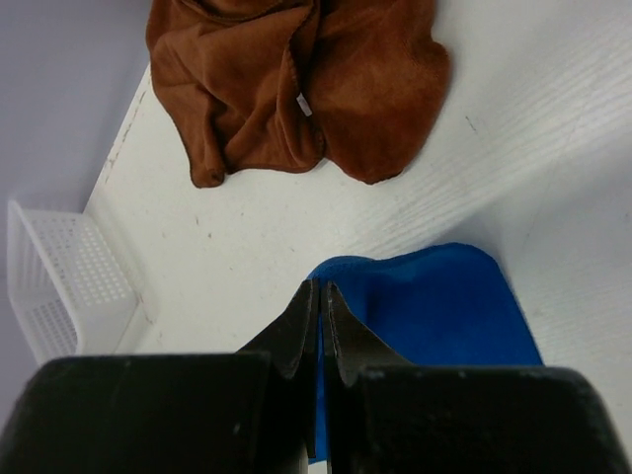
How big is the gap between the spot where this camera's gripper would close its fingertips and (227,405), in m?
0.118

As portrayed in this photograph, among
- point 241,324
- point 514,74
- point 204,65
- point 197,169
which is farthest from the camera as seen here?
point 241,324

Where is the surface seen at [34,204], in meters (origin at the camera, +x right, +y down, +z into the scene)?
(-0.455, -0.060, 0.603)

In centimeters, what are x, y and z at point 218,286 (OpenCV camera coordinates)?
(-12.6, 5.2, 46.5)

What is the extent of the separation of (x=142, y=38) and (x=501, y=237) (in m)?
0.427

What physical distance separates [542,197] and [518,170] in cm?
2.0

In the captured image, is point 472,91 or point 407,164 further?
point 407,164

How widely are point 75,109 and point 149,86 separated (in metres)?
0.108

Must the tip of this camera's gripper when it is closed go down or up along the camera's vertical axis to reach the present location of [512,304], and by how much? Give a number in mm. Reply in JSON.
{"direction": "down", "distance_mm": 21}

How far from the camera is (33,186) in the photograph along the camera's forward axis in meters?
0.572

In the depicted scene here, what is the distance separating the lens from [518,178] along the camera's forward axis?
22.8 cm

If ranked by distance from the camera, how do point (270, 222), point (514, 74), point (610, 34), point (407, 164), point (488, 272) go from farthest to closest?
point (270, 222) → point (407, 164) → point (488, 272) → point (514, 74) → point (610, 34)

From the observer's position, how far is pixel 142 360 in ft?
0.112

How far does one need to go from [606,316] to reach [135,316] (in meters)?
0.653

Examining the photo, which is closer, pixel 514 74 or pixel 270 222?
pixel 514 74

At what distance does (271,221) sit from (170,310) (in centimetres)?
28.1

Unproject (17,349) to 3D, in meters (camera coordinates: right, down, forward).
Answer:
(-0.613, 0.212, 0.767)

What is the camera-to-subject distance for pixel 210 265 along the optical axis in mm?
464

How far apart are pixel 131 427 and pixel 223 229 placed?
1.350ft

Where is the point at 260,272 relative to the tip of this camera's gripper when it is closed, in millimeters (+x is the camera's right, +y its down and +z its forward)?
(-65, 12, 258)

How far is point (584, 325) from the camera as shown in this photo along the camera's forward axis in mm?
225

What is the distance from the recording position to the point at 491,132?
0.232m

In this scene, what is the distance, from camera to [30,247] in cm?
68.4

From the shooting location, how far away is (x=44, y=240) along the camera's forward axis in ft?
1.858

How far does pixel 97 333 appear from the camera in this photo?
57.0cm

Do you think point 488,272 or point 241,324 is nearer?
point 488,272

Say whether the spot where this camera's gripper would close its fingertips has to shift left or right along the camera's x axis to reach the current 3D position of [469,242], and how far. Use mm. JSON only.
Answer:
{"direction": "right", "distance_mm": 98}
